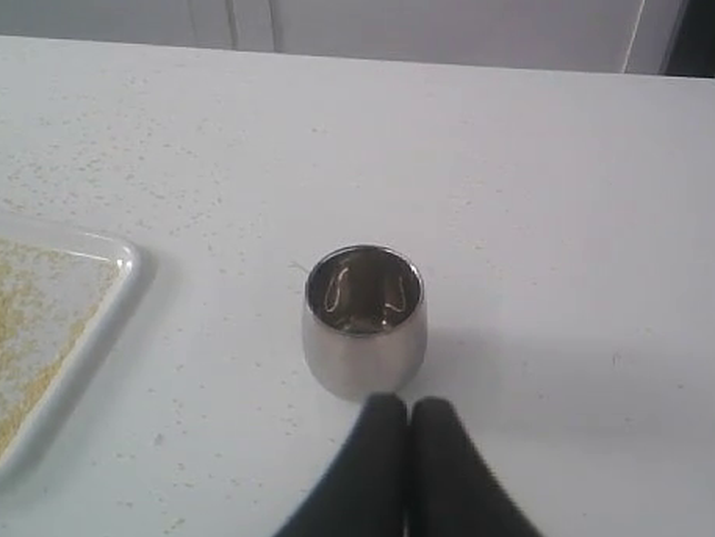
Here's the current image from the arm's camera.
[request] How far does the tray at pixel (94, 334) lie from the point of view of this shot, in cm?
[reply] About 51.3 centimetres.
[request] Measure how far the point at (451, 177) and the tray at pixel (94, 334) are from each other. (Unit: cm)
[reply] roughly 28.5 centimetres
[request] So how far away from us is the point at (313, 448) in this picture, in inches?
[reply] Its depth is about 17.8 inches.
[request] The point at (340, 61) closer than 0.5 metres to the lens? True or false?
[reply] False
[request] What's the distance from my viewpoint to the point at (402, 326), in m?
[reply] The camera is 0.414 metres from the point at (402, 326).
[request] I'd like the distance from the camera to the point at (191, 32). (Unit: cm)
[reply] Approximately 117.6 centimetres.
